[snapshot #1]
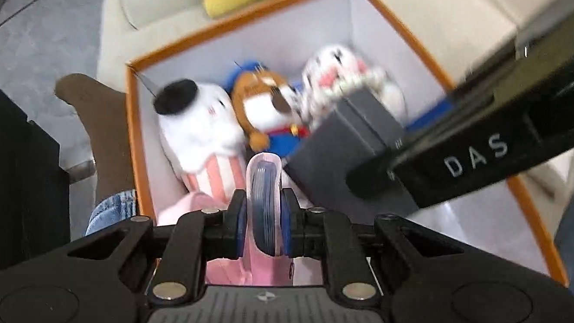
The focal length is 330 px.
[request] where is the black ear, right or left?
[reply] left
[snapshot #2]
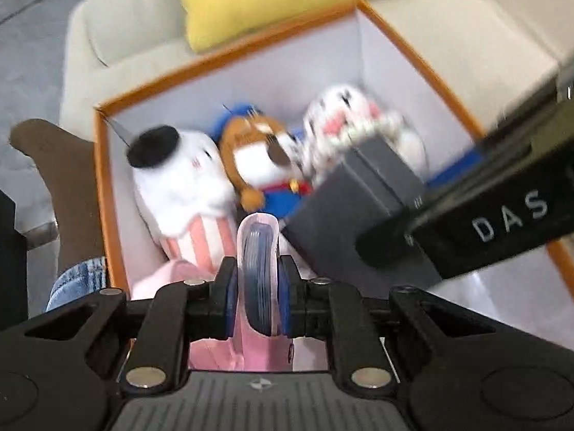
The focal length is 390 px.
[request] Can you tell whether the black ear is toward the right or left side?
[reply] left
